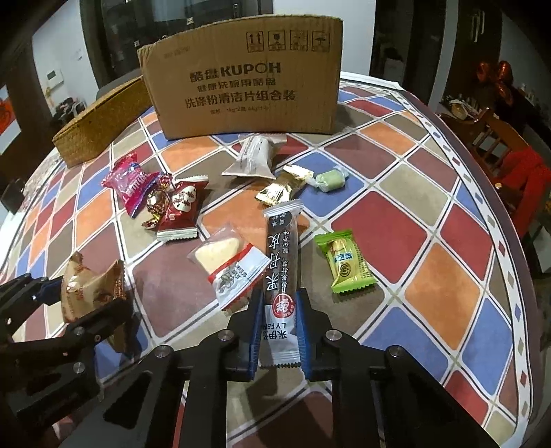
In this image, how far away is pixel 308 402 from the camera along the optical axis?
0.312 feet

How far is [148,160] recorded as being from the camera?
0.770 ft

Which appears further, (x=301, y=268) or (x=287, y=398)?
(x=301, y=268)

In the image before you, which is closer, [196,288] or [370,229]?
[196,288]

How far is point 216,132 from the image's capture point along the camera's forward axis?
9.69 inches

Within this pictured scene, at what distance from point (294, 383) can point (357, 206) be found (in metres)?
0.143

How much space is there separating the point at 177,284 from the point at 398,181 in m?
0.225

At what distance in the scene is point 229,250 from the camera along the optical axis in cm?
14.1

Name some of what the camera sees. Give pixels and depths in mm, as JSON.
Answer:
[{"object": "white packet", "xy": [257, 157], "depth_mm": 177}, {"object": "yellow cake", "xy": [229, 264], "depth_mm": 136}, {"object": "pale green candy", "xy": [331, 179], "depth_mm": 178}, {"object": "green packet", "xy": [346, 262], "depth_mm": 129}, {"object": "long dark snack bar", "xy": [281, 262], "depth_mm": 126}, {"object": "gold wrapper", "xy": [281, 188], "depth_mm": 171}]

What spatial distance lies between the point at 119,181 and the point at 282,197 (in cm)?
17.4

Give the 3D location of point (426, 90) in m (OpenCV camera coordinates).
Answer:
(1.846, -1.827, 1.672)

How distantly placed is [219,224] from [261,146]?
0.263 ft

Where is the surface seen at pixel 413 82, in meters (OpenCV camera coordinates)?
(1.930, -2.224, 1.968)

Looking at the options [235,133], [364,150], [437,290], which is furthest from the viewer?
[235,133]

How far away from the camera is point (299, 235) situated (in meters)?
0.158

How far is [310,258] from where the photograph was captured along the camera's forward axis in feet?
0.483

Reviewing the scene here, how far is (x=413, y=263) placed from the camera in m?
0.139

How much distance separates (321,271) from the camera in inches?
5.57
